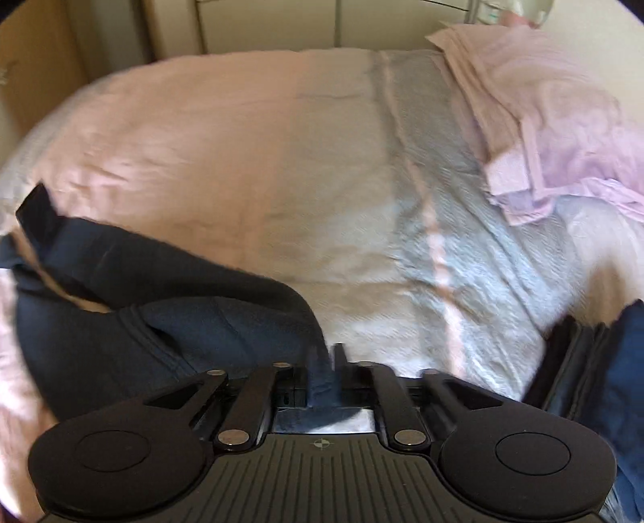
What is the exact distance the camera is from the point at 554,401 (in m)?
0.285

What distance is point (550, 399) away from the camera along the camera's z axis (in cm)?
29.0

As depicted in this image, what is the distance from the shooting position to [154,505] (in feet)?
0.108

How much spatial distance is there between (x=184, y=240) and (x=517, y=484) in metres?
0.513

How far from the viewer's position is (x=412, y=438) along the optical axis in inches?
2.22

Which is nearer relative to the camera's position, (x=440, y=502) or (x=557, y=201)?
(x=440, y=502)

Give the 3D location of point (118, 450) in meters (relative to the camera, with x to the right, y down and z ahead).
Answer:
(-0.043, 0.036, 0.044)

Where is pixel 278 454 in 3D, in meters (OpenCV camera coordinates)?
(-0.009, 0.035, 0.052)

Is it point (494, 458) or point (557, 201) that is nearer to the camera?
point (494, 458)

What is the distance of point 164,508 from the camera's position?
0.034 metres

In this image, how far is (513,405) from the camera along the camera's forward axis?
0.062m

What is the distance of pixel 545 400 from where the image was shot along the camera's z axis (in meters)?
0.294

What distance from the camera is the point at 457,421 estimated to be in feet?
0.197

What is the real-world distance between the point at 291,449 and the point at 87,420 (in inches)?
2.00

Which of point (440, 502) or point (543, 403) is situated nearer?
point (440, 502)

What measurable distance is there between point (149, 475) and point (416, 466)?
5.1 centimetres
